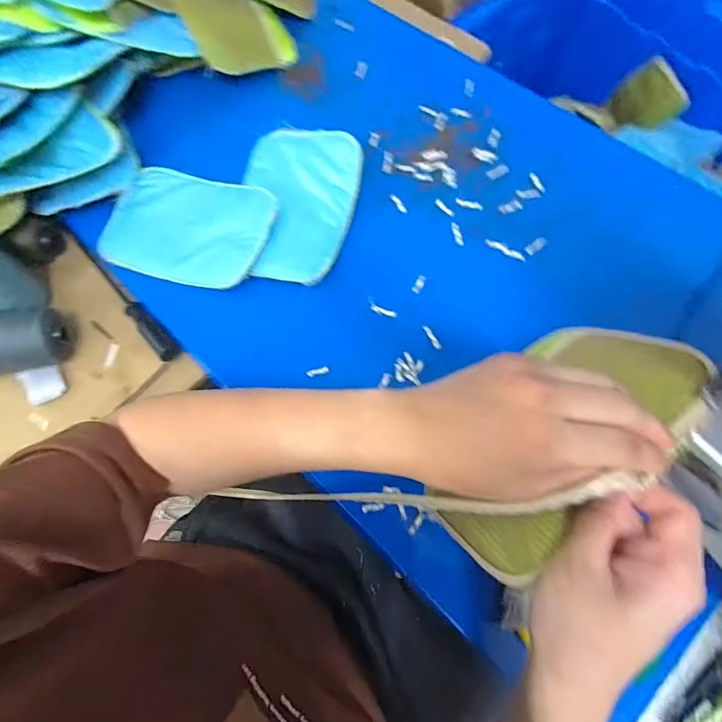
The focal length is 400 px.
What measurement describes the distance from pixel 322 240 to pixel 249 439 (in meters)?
0.28

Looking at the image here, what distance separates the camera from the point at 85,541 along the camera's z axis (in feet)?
0.69

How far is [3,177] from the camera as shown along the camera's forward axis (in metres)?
0.44

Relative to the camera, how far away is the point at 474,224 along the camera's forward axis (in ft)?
1.64

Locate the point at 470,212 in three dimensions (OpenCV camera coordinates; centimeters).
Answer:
(12.9, -17.8, 50.6)

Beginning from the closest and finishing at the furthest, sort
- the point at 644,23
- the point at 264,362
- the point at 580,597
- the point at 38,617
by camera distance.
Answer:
the point at 38,617 → the point at 580,597 → the point at 264,362 → the point at 644,23

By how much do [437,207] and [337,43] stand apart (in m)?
0.32

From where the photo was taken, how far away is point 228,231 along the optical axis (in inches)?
18.88

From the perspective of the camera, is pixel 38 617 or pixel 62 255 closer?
pixel 38 617

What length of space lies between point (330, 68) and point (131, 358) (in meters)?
0.49

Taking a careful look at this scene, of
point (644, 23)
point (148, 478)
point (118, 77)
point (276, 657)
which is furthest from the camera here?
point (644, 23)

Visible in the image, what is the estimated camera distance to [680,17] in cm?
99.6

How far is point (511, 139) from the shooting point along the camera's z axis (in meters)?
0.55

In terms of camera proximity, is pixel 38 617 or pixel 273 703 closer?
pixel 38 617

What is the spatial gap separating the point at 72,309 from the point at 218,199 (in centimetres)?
23.2

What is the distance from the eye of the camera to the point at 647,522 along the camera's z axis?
23.9cm

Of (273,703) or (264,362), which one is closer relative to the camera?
(273,703)

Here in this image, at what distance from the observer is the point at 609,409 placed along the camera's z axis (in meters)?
0.20

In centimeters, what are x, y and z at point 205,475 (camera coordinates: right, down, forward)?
(-11.2, 8.2, 27.7)

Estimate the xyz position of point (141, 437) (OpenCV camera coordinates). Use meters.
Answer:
(-0.160, 0.056, 0.277)

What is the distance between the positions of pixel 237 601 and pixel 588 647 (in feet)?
0.80

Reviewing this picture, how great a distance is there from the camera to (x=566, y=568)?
22.5cm

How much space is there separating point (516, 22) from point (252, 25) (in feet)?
2.36
